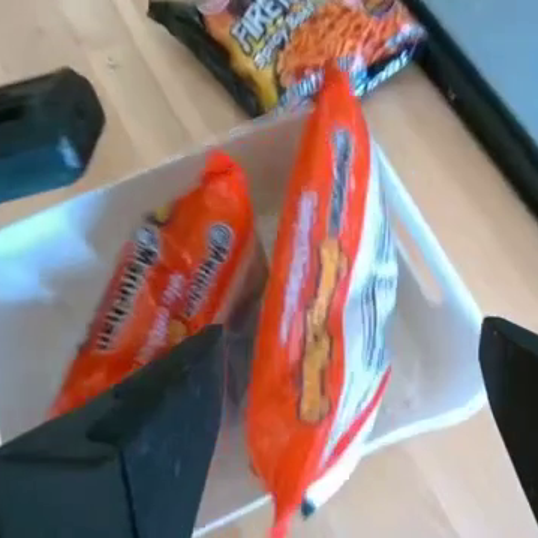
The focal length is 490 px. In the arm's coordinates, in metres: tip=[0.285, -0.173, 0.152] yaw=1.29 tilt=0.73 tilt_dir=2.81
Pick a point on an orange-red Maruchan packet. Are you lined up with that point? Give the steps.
Orange-red Maruchan packet: pixel (319, 367)
Spot straight below the gripper: (331, 381)
Gap right in the picture ~ -0.003 m
Gap up in the picture ~ 0.004 m
Picture right, in the arm's axes = (cos(yaw), sin(yaw)) = (cos(1.29), sin(1.29)) = (0.277, 0.961)
Picture up, in the arm's axes = (-sin(yaw), cos(yaw)) = (-0.961, 0.277)
Move = gap right * picture right + gap up * picture up = -0.003 * (0.277, 0.961) + 0.004 * (-0.961, 0.277) = (-0.005, -0.002) m
Target = tip + move = (0.285, -0.173) + (-0.005, -0.002) = (0.280, -0.175) m
Distance to move = sqrt((-0.005)**2 + (-0.002)**2) = 0.005 m
Lined up (within 0.02 m)? 0.005 < 0.02, so yes
